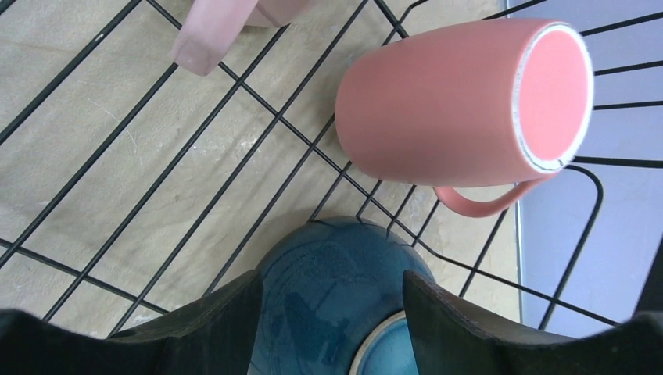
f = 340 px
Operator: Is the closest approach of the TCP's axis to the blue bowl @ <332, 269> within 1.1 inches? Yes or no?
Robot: yes
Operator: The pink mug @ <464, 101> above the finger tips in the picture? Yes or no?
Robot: yes
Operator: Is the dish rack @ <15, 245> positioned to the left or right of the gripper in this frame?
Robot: left
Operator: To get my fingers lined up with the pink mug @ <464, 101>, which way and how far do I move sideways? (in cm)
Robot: right 5.2 centimeters
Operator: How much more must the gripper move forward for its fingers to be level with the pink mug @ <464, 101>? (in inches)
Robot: roughly 1.4 inches
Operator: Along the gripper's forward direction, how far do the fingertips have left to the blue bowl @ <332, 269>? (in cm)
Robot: roughly 1.3 centimeters
